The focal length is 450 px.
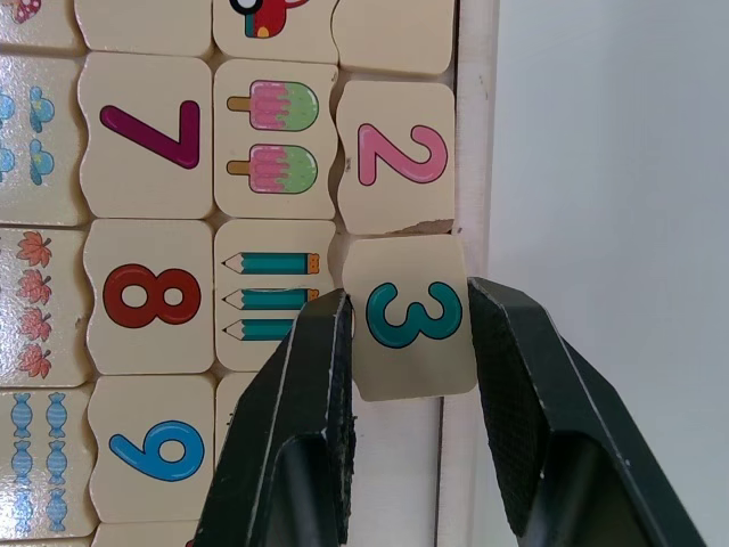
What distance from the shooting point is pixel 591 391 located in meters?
0.06

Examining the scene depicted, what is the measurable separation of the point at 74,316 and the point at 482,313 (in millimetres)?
90

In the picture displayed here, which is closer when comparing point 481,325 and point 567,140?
point 481,325

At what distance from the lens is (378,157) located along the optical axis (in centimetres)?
10.3

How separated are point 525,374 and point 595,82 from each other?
8.4 cm

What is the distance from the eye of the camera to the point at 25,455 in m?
0.10

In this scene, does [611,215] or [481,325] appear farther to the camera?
[611,215]

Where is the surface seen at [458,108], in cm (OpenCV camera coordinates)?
(2.2, -3.8, 10.6)

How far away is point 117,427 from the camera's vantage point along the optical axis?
10.3 cm

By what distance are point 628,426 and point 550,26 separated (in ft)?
0.31

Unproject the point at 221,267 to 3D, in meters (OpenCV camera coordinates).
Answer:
(-0.033, -0.001, 0.102)

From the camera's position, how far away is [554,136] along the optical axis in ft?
0.36

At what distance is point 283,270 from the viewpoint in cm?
10.4

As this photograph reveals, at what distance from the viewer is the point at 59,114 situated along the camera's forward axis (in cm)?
9.6

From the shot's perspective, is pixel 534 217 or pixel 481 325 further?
pixel 534 217

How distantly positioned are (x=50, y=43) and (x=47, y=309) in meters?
0.06

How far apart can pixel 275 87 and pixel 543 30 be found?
67mm

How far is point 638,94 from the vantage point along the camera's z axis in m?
0.11

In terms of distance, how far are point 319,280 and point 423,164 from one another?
37 mm

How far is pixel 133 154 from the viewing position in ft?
0.32

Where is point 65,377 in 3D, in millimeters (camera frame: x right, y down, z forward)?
(-69, 25, 101)
